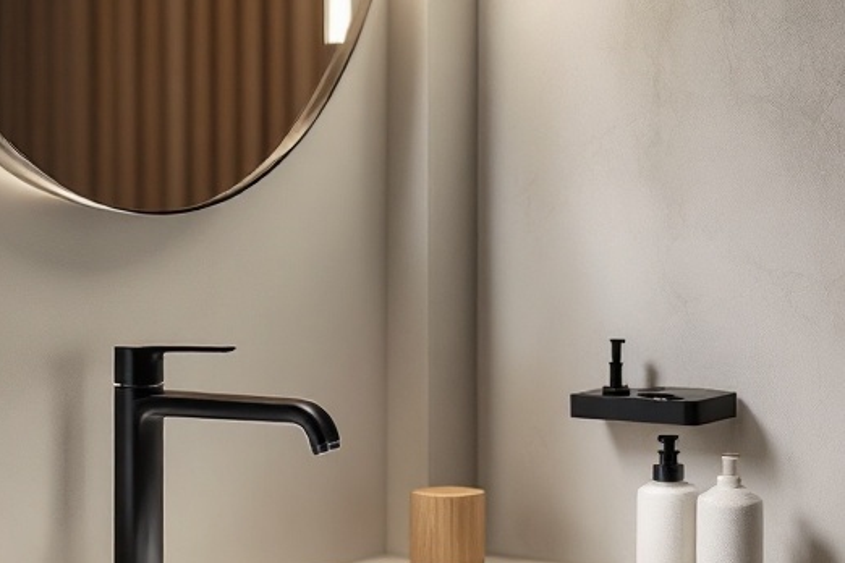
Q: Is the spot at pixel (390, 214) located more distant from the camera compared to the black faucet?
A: yes
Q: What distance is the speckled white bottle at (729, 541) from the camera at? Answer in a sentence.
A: It's 5.7 feet away.
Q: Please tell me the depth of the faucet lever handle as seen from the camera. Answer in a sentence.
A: The faucet lever handle sits about 5.3 feet away.
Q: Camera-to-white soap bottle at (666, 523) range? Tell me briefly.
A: Around 5.9 feet.
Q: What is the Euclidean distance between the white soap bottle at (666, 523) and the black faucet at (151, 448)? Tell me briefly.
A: Just about 1.4 feet.
